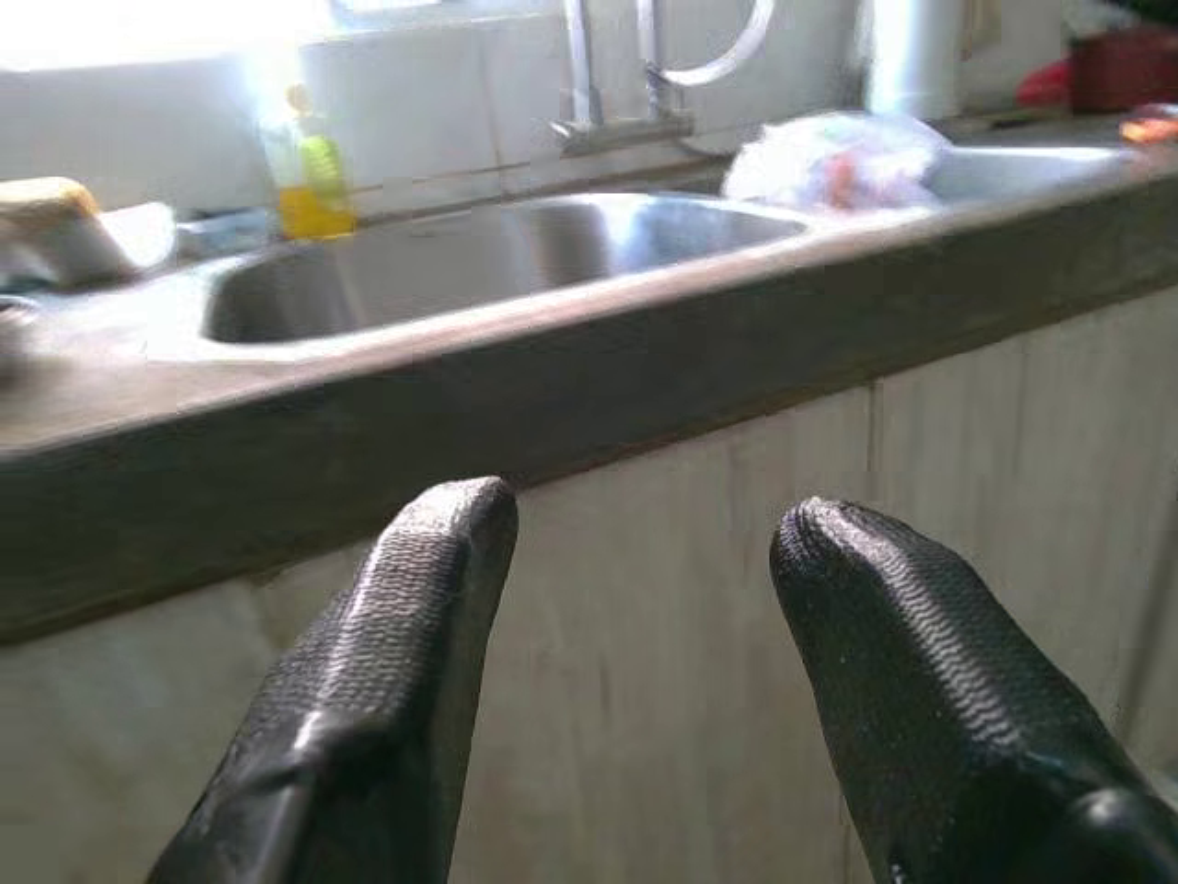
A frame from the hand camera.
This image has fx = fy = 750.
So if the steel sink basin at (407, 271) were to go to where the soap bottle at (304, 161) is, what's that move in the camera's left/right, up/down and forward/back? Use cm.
8.5 cm to the left / 9.5 cm up / 7.6 cm back
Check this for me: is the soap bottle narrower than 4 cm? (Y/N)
N
